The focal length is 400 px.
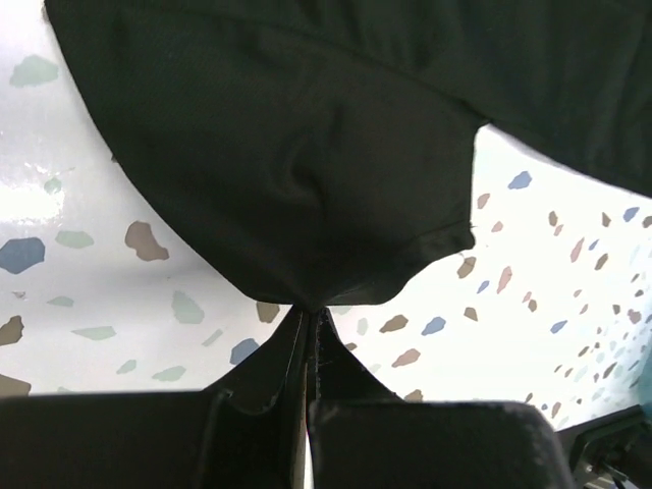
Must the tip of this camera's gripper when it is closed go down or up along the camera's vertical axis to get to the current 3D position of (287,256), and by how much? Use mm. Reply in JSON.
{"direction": "up", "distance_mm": 21}

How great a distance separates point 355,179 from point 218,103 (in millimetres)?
69

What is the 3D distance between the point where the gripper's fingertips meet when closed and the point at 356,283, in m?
0.060

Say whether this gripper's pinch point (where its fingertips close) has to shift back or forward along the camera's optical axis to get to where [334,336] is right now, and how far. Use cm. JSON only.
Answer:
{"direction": "back", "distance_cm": 3.9}

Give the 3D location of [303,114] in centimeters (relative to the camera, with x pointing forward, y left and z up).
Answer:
(16.6, 1.2, 5.6)

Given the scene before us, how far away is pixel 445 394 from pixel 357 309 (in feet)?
0.383

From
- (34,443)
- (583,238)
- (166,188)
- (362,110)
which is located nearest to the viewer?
(34,443)

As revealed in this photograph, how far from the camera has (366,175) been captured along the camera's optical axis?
188 millimetres

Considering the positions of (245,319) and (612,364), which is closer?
(245,319)

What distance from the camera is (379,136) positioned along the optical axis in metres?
0.185

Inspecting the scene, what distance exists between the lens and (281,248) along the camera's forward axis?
0.599ft

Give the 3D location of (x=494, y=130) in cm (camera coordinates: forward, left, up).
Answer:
(21.5, -8.8, 6.4)

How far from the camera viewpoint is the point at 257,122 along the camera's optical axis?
159 mm

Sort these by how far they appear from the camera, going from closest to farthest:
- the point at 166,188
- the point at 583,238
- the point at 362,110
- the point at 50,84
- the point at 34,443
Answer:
the point at 34,443 → the point at 50,84 → the point at 166,188 → the point at 362,110 → the point at 583,238

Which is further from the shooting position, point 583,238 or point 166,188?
point 583,238

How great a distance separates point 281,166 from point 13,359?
0.422 ft

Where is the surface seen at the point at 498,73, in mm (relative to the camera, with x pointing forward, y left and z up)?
(202, -85, 89)

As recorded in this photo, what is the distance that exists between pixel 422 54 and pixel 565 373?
31.0 cm

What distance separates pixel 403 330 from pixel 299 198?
0.111m

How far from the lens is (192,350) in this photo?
0.183 metres

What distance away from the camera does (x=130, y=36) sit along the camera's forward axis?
13.1 cm

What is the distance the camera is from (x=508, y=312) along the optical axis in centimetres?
27.9

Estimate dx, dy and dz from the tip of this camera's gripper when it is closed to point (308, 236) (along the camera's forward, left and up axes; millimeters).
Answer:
(40, 3, 30)

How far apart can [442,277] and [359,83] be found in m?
0.123

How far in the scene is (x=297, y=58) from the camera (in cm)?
15.7

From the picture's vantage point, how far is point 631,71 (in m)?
0.245

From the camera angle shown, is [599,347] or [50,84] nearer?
[50,84]
